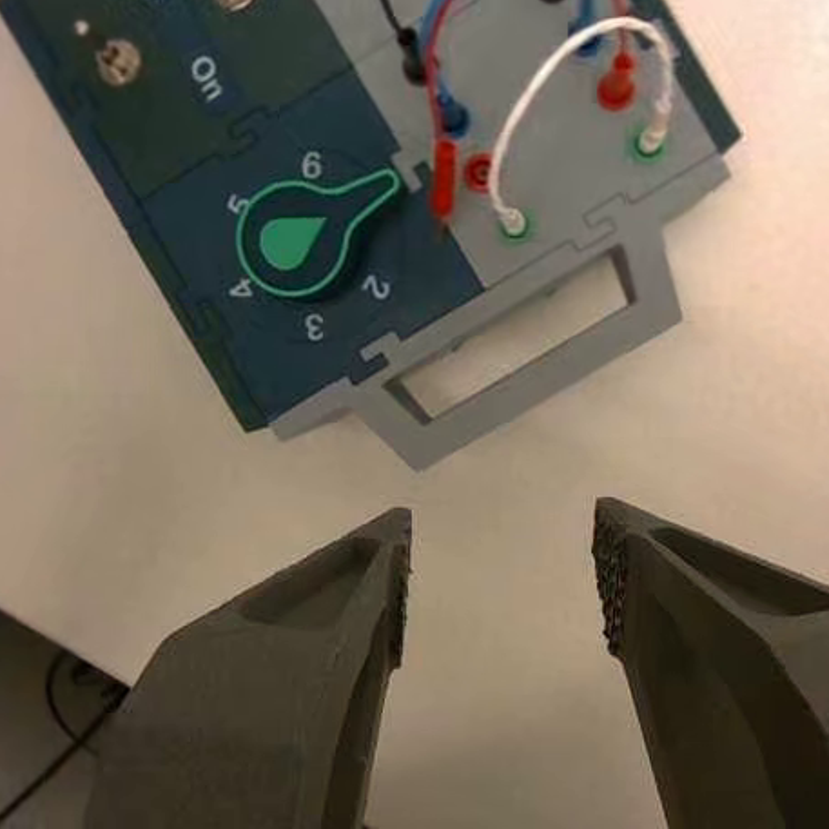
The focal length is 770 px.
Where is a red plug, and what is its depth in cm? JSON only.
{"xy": [441, 198], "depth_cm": 27.0}
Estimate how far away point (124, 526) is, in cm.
40.5
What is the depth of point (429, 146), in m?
0.289
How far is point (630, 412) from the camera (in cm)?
37.6
